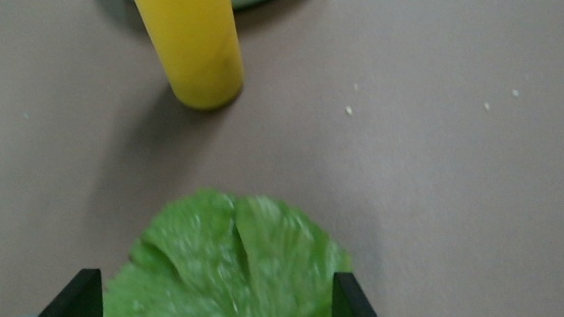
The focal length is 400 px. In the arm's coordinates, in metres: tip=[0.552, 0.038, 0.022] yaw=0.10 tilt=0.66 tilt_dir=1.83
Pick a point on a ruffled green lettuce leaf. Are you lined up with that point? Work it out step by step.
Ruffled green lettuce leaf: pixel (224, 298)
Where the gripper would land if lowered straight down: (225, 284)
Error right in the image ≈ -0.001 m
Error up in the image ≈ -0.006 m
Image right, in the arm's axes = (cos(yaw), sin(yaw)) = (cos(0.10), sin(0.10)) = (0.995, 0.100)
Image up, in the arm's axes = (-sin(yaw), cos(yaw)) = (-0.100, 0.995)
Move = error right · image right + error up · image up = -0.001 · (0.995, 0.100) + (-0.006) · (-0.100, 0.995) = (0.000, -0.006) m
Goal = tip + move = (0.552, 0.038) + (0.000, -0.006) = (0.552, 0.032) m
Length of the move = √(0.000² + (-0.006)²) = 0.006 m
Lined up (within 0.02 m)? 0.006 < 0.02, so yes
